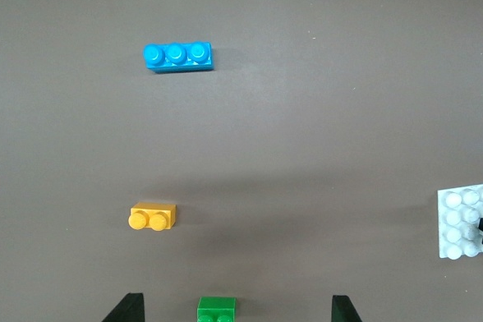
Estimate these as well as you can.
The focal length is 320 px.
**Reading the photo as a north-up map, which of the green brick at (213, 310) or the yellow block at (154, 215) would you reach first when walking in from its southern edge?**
The green brick

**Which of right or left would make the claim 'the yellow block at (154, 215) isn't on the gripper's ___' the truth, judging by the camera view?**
Right

